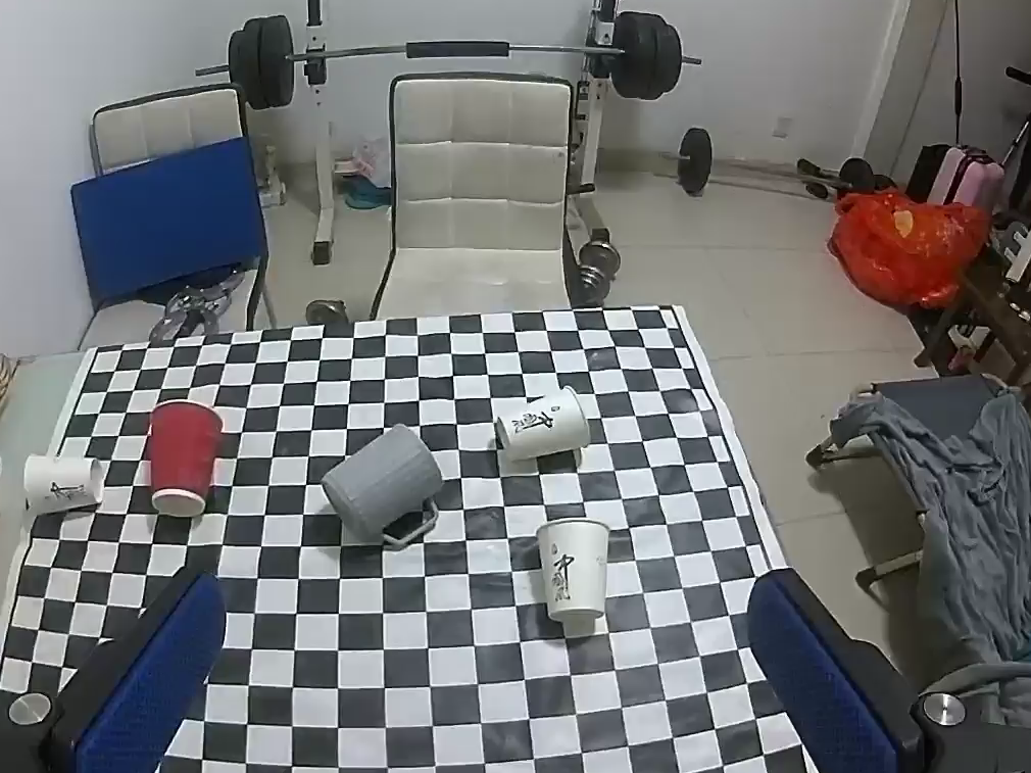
In this image, the depth of the black-and-white checkered cloth near column 401, row 725 is roughly 52.3 cm.
The depth of the gray mug near column 390, row 476 is 61.8 cm.
In reality, the gray mug near column 390, row 476 is 11.2 cm wide.
The camera is separated from the red paper cup near column 186, row 430 by 64.7 cm.
